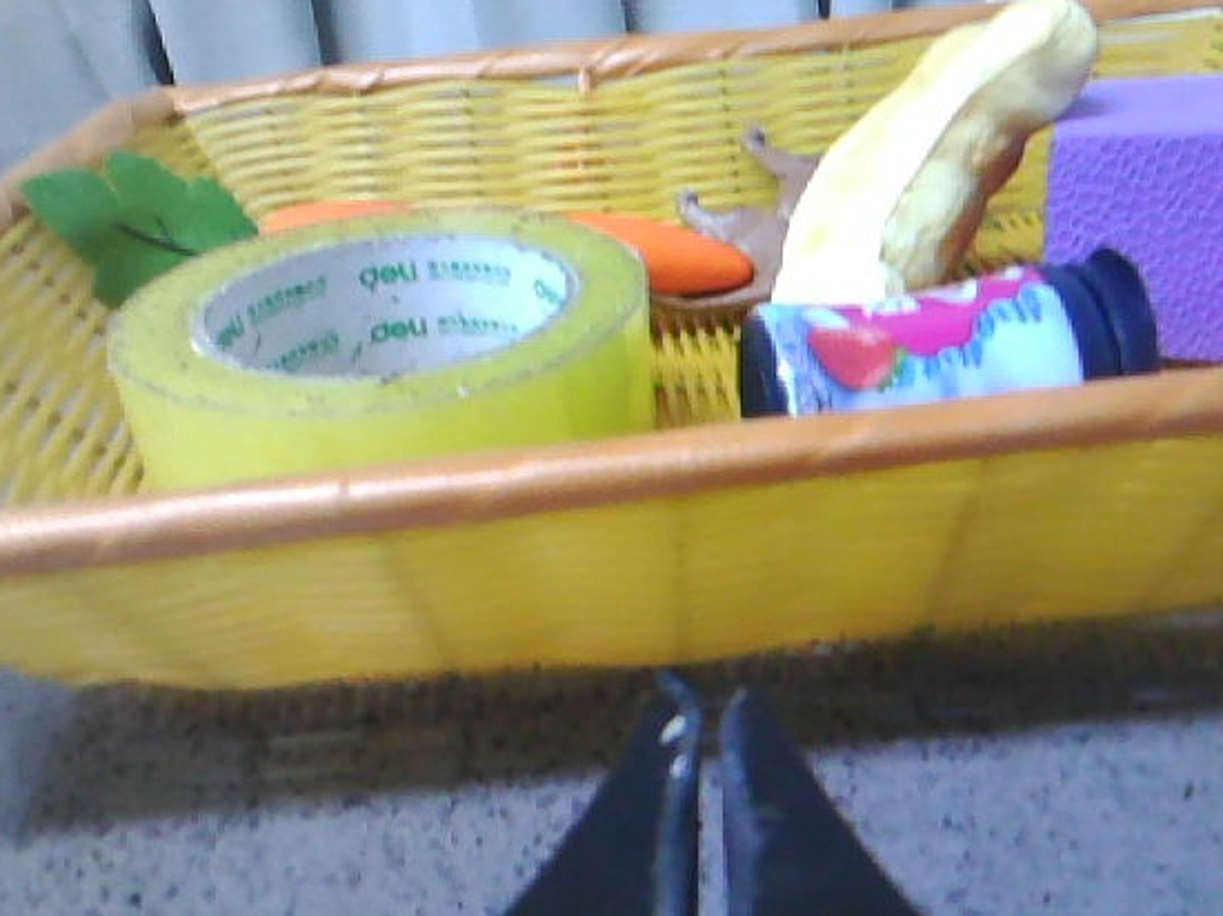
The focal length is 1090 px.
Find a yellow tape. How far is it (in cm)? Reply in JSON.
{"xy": [408, 336], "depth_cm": 28.2}
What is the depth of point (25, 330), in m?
0.263
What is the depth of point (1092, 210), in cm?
28.1
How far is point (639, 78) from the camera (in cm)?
39.0
